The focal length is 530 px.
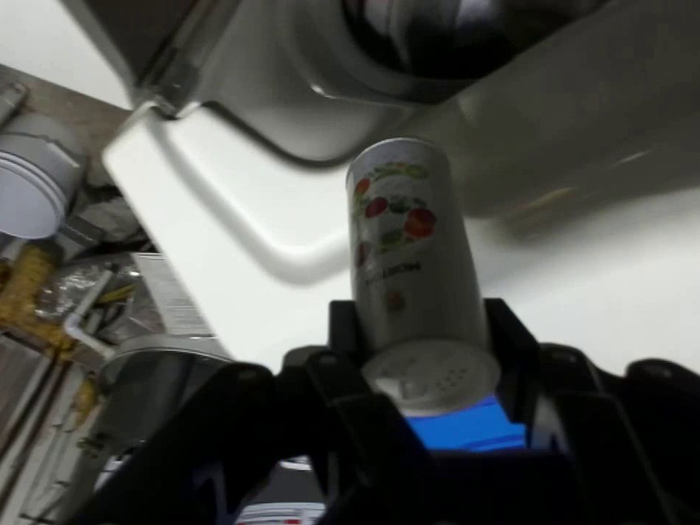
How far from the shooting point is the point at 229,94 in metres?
0.39

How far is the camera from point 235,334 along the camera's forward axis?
0.38 metres

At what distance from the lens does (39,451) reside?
1676 millimetres

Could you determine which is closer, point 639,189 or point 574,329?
point 639,189

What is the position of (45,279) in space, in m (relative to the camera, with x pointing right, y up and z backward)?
(-1.054, -0.059, -1.802)

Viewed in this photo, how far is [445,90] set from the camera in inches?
13.11

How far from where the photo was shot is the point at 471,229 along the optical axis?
27.7 centimetres

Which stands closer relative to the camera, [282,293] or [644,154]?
[644,154]

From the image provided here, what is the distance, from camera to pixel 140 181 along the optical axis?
0.39 meters

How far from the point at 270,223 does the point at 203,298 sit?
2.97 inches

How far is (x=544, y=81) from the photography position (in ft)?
0.87

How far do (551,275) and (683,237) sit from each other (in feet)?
0.20

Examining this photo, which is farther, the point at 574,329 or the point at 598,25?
the point at 574,329

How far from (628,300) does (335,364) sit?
233 millimetres

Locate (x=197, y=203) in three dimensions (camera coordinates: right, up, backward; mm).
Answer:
(-107, 42, -371)

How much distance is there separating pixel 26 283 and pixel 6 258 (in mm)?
151

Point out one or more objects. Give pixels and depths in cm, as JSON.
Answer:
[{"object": "white container", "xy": [409, 243], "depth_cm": 15.5}]

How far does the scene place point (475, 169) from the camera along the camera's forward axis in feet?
0.93
